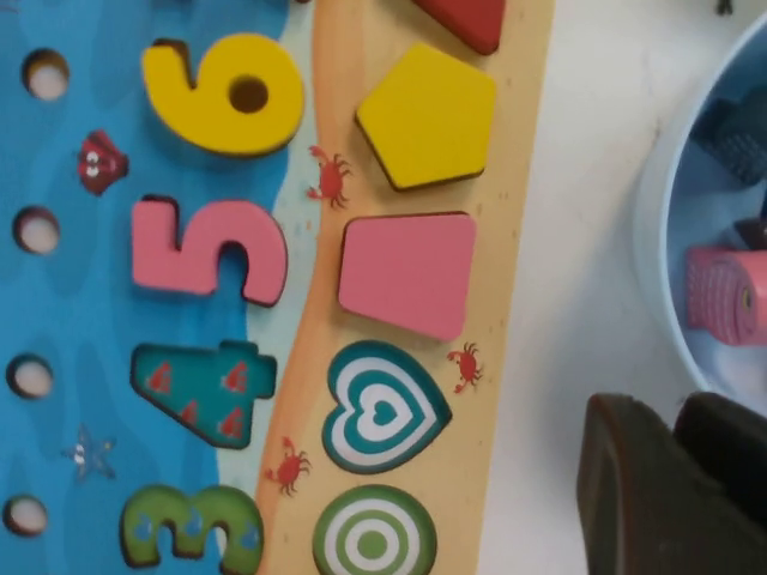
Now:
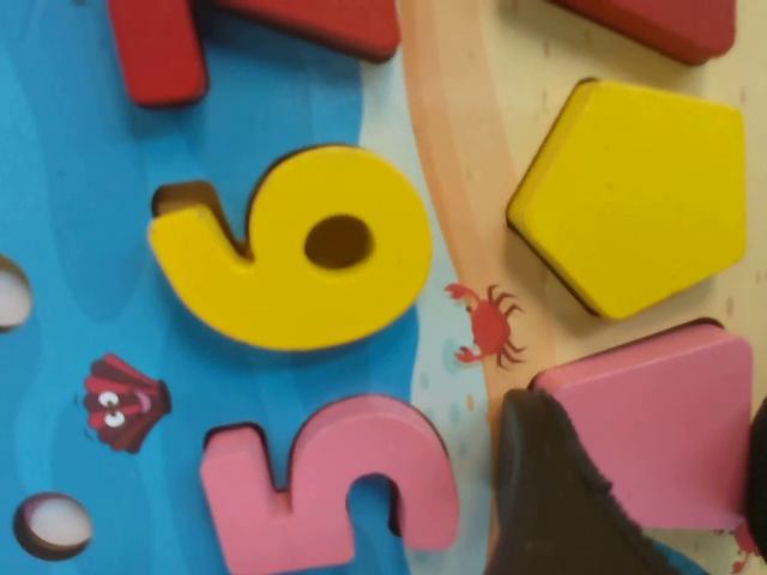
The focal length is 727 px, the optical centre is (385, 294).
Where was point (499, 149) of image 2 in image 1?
[358, 71]
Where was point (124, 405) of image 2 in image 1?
[100, 164]
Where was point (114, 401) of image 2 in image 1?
[95, 160]
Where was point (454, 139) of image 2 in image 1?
[333, 59]
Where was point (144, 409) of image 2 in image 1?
[111, 169]
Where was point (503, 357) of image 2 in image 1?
[335, 202]
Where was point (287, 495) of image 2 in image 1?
[180, 243]
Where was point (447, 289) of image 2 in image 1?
[310, 148]
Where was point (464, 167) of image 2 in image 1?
[336, 76]
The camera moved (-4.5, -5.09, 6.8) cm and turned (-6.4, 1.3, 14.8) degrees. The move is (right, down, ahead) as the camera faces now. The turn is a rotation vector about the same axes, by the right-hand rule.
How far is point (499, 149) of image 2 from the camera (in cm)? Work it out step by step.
Same point in image 1: (358, 71)
Lens distortion: small
Without the rotation = (358, 71) rotated by (6.4, -1.3, -14.8) degrees = (271, -4)
Disparity in x = 271 - 499 = -228 px
Pixels from centre = 271 - 385 = -114 px
Depth = (focal length * move right - pixels from centre * move ahead) / disparity = (727 * (-4.5) - (-114) * 6.8) / (-228) = (-3271.5 - (-775.2)) / (-228) = -2496.3 / (-228) = 10.9 cm
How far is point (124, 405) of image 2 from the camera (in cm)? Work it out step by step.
Same point in image 1: (100, 164)
Lens distortion: small
Without the rotation = (100, 164) rotated by (6.4, -1.3, -14.8) degrees = (40, 160)
Disparity in y = 160 - 405 = -245 px
Pixels from centre = 160 - 294 = -134 px
Depth = (focal length * move down - pixels from centre * move ahead) / disparity = (727 * (-5.09) - (-134) * 6.8) / (-245) = (-3700.43 - (-911.2)) / (-245) = -2789.23 / (-245) = 11.4 cm
